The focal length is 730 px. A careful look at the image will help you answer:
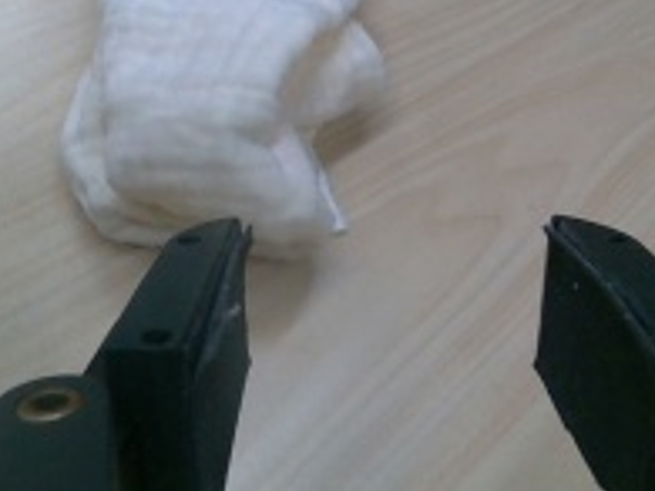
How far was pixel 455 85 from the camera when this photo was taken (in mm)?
275

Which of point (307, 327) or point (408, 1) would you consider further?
point (408, 1)

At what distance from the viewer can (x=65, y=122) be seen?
21.4cm

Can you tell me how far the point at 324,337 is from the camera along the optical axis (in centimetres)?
20.2

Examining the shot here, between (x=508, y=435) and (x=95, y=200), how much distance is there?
129 millimetres

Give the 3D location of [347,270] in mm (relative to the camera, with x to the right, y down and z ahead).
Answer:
(6, 7, 217)

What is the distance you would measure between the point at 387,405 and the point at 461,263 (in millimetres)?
55

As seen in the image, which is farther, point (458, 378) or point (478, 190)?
point (478, 190)

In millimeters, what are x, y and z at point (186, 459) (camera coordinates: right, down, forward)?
(-14, 22, 74)

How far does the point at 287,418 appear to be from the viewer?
187mm

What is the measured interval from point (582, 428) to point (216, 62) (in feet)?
0.443

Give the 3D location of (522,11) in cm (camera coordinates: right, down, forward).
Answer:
(8.4, -10.1, 31.2)

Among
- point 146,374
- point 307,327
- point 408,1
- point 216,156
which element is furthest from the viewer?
point 408,1

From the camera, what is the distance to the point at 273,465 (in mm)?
180

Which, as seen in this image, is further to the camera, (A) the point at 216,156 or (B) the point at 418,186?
(B) the point at 418,186

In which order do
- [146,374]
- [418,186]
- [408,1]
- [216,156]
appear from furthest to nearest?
[408,1], [418,186], [216,156], [146,374]

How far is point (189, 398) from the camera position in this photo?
73 millimetres

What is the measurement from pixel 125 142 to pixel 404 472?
0.356ft

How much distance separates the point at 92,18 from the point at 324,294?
0.438 ft

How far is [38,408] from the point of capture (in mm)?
69

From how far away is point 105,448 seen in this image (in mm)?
63

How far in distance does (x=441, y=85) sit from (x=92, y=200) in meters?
0.139

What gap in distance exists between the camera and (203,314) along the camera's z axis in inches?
3.14
